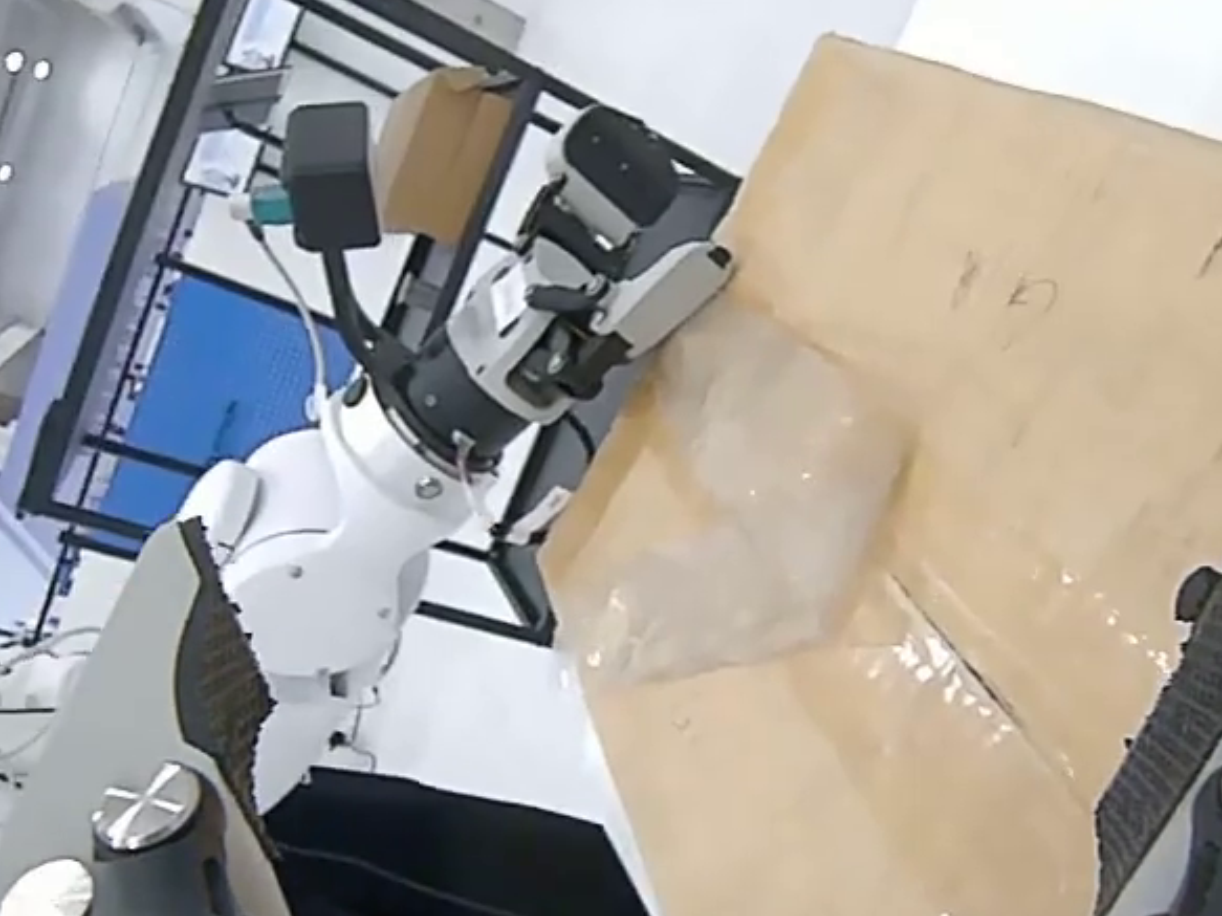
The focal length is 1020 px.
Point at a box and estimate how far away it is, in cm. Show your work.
Pixel: (441, 139)
Endpoints: (406, 231), (469, 67)
Apparent span = √((469 - 406)² + (231 - 67)²) = 176 px
Real span ≈ 21.1 cm
Depth = focal length × real span / apparent span = 1020 × 21.1 / 176 = 122.3 cm
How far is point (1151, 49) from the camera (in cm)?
44.4
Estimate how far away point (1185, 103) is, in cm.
41.8
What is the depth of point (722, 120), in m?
2.53
